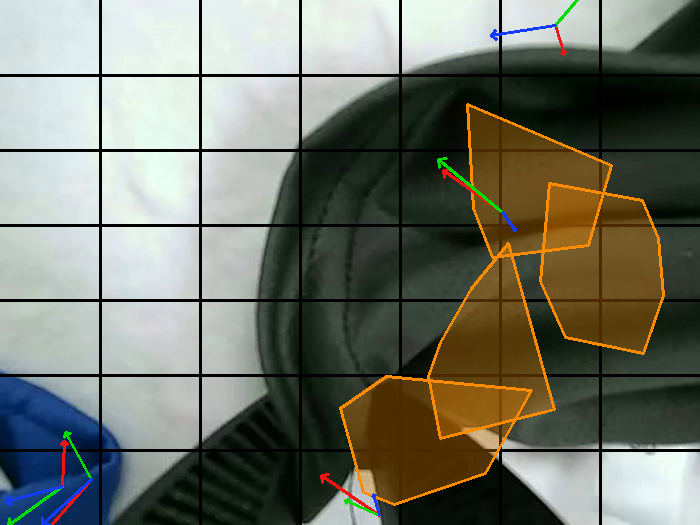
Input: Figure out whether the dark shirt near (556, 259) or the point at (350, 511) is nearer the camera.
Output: dark shirt near (556, 259)
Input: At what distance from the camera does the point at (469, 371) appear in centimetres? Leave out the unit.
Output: 11.3
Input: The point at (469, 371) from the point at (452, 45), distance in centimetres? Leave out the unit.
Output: 5.8
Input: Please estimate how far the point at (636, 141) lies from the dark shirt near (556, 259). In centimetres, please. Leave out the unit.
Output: 2.2
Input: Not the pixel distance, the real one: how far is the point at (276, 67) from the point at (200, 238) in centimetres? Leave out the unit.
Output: 3.5
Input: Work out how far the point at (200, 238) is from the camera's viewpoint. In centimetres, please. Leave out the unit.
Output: 12.2
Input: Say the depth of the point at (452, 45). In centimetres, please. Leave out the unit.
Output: 10.9
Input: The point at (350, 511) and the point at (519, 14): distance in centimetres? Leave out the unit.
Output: 10.2
